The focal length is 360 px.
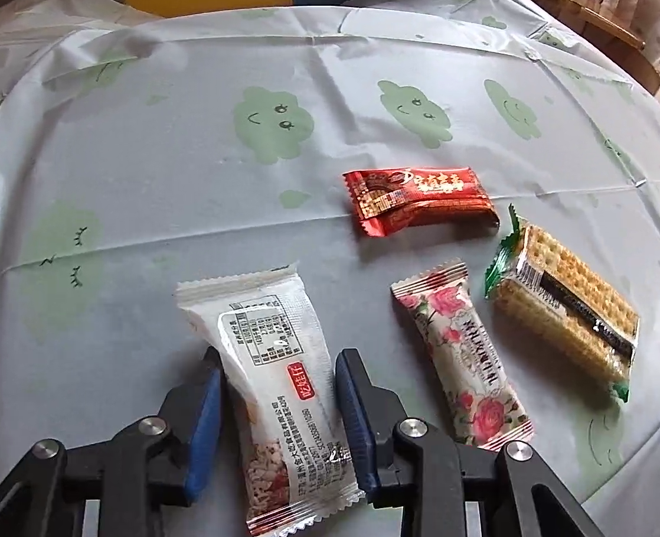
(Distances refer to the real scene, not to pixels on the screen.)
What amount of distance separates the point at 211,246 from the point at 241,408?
0.073 m

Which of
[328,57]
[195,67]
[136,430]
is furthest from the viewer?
[328,57]

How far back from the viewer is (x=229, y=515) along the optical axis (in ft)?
0.321

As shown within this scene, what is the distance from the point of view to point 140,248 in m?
0.139

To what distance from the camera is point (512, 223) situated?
0.552 feet

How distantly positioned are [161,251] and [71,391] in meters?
0.070

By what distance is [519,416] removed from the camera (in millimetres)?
118

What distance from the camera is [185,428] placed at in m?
0.070

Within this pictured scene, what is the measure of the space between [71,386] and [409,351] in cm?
13.2

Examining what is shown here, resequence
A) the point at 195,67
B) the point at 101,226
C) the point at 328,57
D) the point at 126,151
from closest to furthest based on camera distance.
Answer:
the point at 101,226 < the point at 126,151 < the point at 195,67 < the point at 328,57

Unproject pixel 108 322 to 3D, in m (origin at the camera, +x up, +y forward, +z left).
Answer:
(-0.022, 0.121, 0.085)

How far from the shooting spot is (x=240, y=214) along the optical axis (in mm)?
155

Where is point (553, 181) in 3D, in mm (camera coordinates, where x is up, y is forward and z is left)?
(56, 206, -152)

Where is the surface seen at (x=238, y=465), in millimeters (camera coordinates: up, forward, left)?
(-67, 107, 29)

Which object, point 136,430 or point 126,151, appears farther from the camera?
point 126,151

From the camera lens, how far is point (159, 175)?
0.158 m

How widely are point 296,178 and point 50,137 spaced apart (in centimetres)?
15.4

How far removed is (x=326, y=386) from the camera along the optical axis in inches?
4.09

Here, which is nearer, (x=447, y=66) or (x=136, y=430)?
(x=136, y=430)

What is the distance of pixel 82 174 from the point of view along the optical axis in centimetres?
15.1

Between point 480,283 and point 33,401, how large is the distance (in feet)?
0.650
